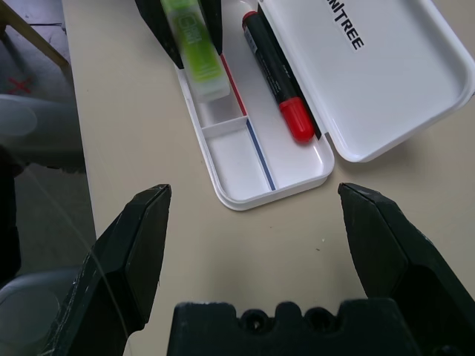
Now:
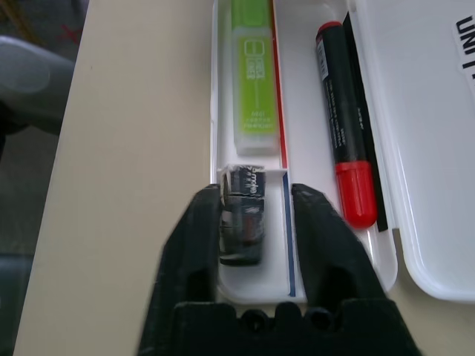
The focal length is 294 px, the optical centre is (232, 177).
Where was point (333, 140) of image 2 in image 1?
[273, 90]
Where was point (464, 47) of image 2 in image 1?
[332, 8]
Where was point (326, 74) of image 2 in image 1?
[256, 48]
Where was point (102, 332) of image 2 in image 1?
hidden
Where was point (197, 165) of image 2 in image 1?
[186, 132]
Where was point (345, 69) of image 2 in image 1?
[267, 41]
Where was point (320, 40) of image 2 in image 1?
[245, 27]
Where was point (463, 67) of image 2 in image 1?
[335, 20]
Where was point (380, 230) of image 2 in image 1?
[318, 137]
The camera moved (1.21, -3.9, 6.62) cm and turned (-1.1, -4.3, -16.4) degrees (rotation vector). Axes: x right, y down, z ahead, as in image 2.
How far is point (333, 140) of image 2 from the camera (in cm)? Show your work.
In image 1: (273, 90)
Lens distortion: small
Without the rotation = (273, 90) rotated by (1.1, 4.3, 16.4) degrees = (320, 101)
Disparity in y = 101 - 140 = -39 px
Pixels from centre = 101 - 177 = -76 px
Depth = (focal length · move down - pixels from centre · move ahead) / disparity = (294 · (-3.9) - (-76) · 6.62) / (-39) = (-1146.6 - (-503.12)) / (-39) = -643.48 / (-39) = 16.5 cm
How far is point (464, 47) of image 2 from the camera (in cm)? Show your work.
In image 1: (332, 8)
Lens distortion: small
Without the rotation = (332, 8) rotated by (1.1, 4.3, 16.4) degrees = (405, 34)
Disparity in x = 405 - 464 = -59 px
Pixels from centre = 405 - 232 = 173 px
Depth = (focal length · move right - pixels from centre · move ahead) / disparity = (294 · 1.21 - 173 · 6.62) / (-59) = (355.74 - 1145.26) / (-59) = -789.52 / (-59) = 13.4 cm
